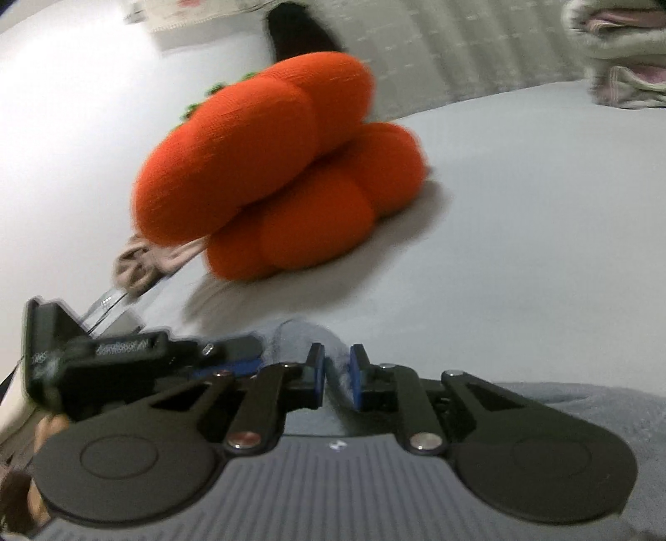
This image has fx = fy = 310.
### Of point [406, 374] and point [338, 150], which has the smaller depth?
point [406, 374]

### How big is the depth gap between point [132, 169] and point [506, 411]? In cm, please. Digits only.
129.5

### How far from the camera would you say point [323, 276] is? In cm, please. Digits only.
32.1

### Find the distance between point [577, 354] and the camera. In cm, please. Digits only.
11.8

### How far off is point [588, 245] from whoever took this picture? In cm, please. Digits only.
16.7

